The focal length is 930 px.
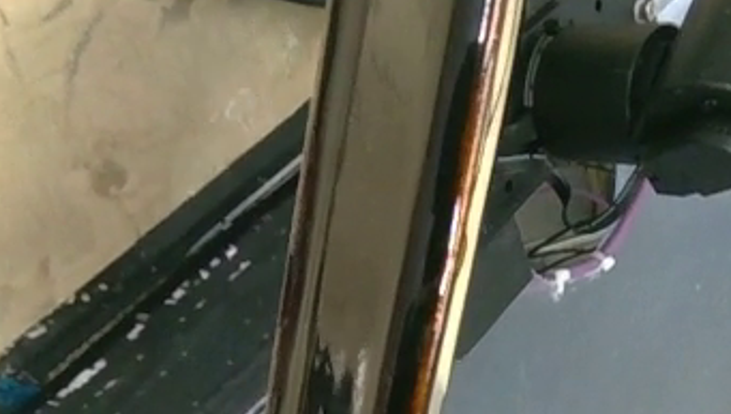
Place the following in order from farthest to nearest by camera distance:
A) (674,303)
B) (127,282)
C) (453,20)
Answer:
1. (674,303)
2. (127,282)
3. (453,20)

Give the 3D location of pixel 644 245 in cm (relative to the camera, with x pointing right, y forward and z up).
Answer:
(16.5, 54.3, -2.3)

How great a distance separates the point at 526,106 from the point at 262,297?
0.16 meters

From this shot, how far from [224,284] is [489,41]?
26.3 cm

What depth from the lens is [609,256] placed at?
508mm

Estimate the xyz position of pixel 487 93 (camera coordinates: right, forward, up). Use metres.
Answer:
(0.011, 0.086, 0.010)

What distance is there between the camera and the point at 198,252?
0.33 meters

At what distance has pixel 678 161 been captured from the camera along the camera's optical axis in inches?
14.18

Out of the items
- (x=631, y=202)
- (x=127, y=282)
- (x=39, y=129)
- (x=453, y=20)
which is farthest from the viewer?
(x=631, y=202)

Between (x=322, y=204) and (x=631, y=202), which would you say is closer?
(x=322, y=204)

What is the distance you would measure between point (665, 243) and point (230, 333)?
324 millimetres

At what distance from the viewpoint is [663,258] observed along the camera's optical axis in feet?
1.84

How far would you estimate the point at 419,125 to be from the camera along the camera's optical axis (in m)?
0.09

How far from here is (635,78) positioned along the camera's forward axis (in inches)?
15.41

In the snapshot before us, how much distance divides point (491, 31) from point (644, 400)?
0.53 m

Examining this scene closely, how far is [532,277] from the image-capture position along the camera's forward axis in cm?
46.4

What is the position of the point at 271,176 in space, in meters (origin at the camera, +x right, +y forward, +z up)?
(-0.035, 0.353, 0.010)

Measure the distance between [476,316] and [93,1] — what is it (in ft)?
0.75

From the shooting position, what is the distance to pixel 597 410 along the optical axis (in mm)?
530

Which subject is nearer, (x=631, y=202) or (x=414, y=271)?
(x=414, y=271)

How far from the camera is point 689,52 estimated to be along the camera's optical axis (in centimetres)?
35.1

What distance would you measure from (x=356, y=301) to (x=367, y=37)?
2.5cm

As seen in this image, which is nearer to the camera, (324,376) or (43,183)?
(324,376)
